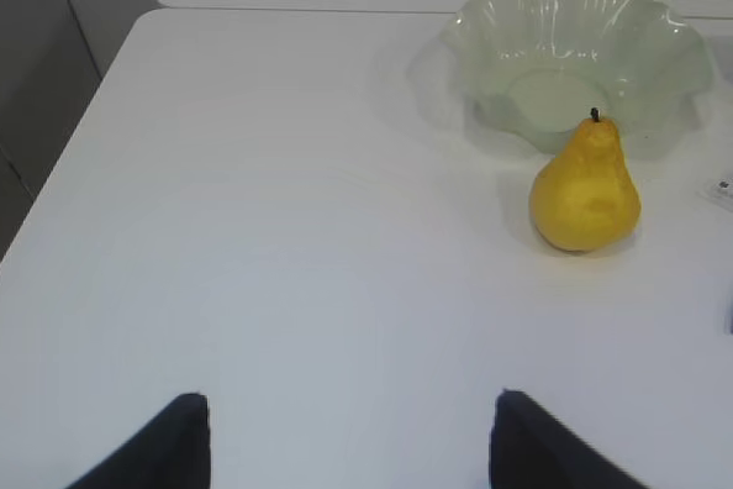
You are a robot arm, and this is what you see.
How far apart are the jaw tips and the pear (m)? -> About 0.326 meters.
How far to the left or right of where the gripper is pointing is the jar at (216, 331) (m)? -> I can't find the jar in this picture.
